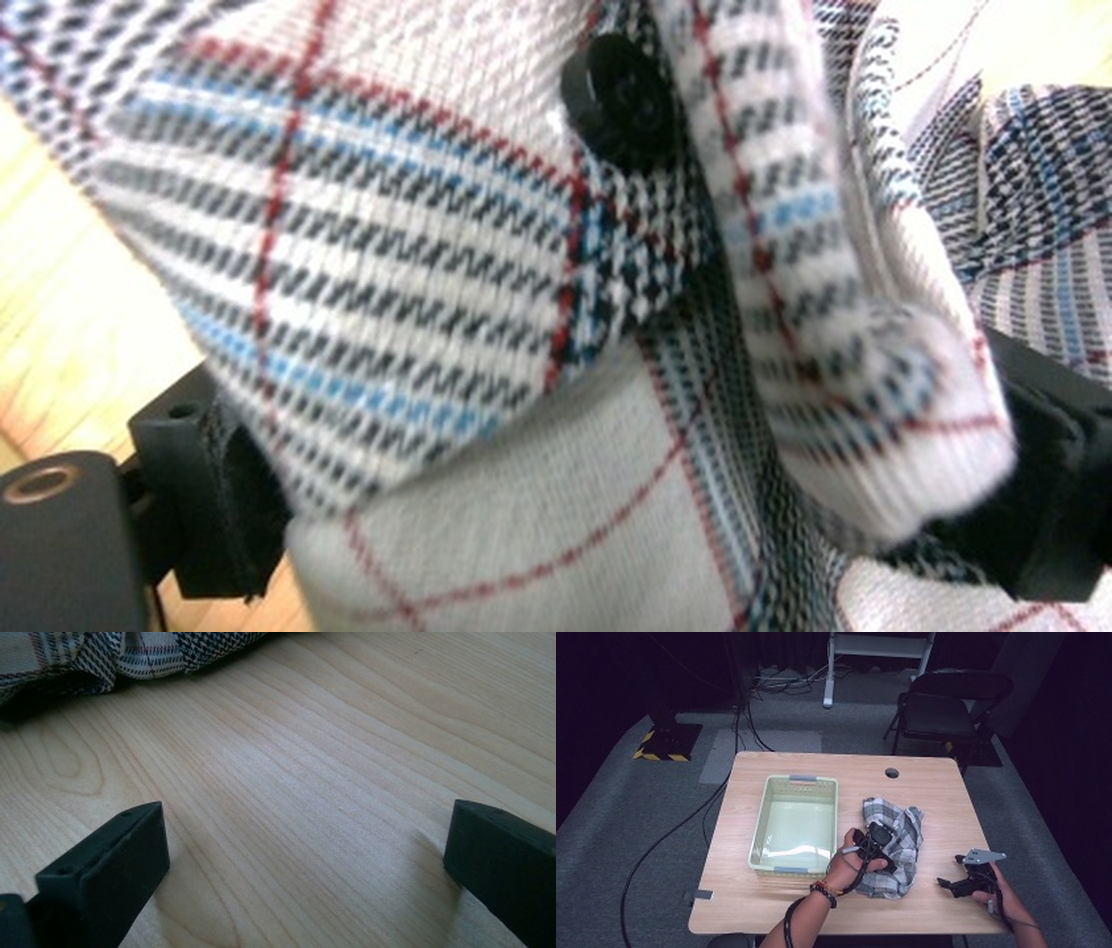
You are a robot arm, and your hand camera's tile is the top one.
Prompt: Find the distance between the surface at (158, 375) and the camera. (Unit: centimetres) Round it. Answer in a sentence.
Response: The surface at (158, 375) sits about 15 centimeters away.

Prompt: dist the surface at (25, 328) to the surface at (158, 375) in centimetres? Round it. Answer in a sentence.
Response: It comes to 4 centimeters.

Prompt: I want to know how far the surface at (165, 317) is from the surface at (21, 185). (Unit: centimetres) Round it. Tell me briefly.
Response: Close to 6 centimeters.

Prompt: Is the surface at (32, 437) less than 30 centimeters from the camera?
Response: yes

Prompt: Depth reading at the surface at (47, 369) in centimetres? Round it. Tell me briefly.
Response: Roughly 15 centimeters from the viewpoint.

